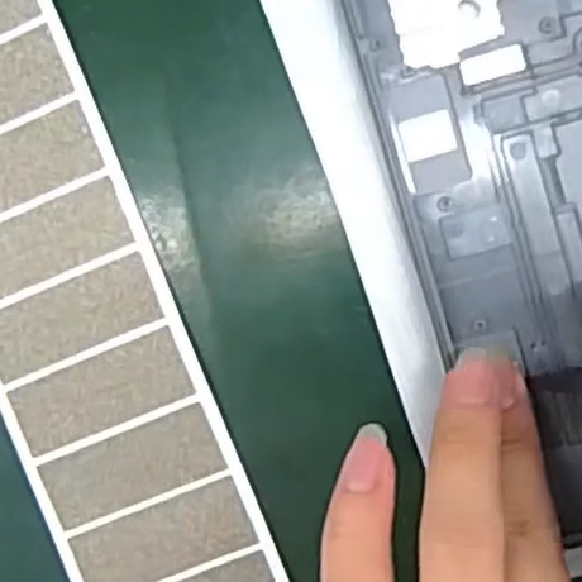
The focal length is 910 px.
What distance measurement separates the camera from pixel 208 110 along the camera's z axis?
0.787ft

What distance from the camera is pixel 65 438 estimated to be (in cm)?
24.7

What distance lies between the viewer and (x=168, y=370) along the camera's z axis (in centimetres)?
24.1

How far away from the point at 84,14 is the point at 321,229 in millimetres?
86

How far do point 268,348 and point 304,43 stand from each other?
0.262 ft

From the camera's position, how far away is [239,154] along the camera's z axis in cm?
23.9

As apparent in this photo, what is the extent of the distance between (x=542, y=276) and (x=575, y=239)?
1.2cm

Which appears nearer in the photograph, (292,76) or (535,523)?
(535,523)

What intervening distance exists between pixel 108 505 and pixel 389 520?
87 mm

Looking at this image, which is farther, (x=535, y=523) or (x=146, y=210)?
(x=146, y=210)

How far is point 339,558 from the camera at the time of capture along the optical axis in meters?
0.194

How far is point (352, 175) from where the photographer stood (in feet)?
0.771

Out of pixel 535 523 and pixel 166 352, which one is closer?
pixel 535 523

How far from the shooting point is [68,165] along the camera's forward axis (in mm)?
245

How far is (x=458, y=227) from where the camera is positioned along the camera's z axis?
9.20 inches

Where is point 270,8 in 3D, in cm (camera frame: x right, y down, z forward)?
(-0.5, -7.3, 23.6)

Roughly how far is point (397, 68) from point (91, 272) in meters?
0.097

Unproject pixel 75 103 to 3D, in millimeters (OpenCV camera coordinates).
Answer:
(-58, -50, 244)

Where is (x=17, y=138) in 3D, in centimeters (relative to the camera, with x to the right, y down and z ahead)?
(-7.4, -4.1, 24.6)

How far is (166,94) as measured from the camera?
0.242 m

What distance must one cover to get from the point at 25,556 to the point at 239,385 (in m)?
0.077
